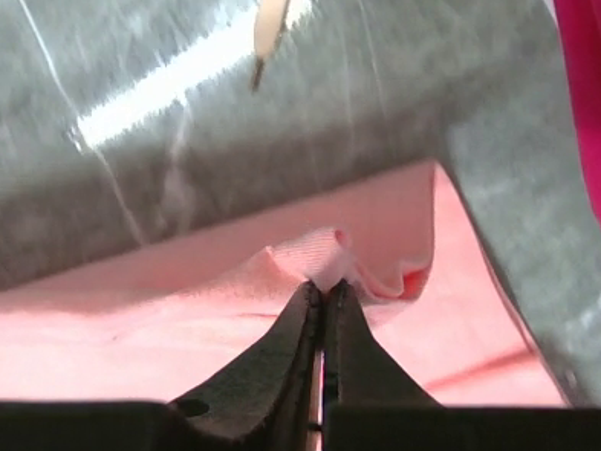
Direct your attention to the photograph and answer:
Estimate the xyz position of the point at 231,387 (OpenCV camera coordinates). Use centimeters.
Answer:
(-1.0, 2.3, 8.6)

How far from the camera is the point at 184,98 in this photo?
0.768 ft

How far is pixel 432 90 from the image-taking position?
0.689 feet

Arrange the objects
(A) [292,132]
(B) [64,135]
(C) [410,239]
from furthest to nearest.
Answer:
(B) [64,135] > (A) [292,132] > (C) [410,239]

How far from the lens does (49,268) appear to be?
29.0 cm

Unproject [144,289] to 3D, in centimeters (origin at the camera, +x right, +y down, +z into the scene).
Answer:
(-6.5, 2.7, 25.7)

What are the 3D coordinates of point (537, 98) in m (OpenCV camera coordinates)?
(0.082, -0.044, 0.203)

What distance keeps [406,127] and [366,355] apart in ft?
0.448

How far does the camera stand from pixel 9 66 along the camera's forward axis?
0.806ft

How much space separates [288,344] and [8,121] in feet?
0.670

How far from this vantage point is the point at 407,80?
0.691ft

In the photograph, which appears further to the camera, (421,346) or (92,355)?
(92,355)

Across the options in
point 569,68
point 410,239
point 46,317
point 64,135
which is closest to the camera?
point 569,68

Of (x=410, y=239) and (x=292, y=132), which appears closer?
(x=410, y=239)

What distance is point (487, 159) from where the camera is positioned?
217 millimetres

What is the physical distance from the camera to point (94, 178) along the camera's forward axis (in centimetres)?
26.1

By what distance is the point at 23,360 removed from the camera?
317 millimetres

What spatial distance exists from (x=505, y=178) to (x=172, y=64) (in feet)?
0.431

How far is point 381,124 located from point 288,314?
0.384 feet

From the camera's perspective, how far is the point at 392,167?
227 mm

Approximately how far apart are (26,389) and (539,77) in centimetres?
29.7

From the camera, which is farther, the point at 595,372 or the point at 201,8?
the point at 595,372
